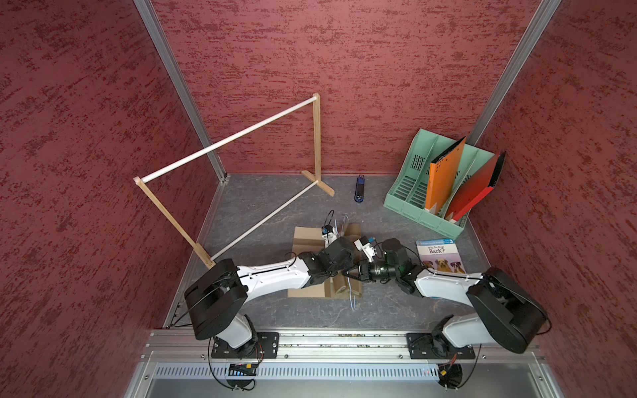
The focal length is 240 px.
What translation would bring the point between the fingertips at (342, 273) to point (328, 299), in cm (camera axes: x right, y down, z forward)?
-4.8, 10.3, 3.3
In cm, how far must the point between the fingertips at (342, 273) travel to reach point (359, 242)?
11.8
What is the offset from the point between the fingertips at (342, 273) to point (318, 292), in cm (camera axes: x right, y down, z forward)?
-8.2, 8.2, 3.9
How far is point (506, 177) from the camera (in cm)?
90.5
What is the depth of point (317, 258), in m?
0.664
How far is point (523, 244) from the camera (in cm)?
82.5
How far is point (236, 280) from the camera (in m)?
0.474
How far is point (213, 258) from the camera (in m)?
0.922
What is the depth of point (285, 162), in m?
1.219
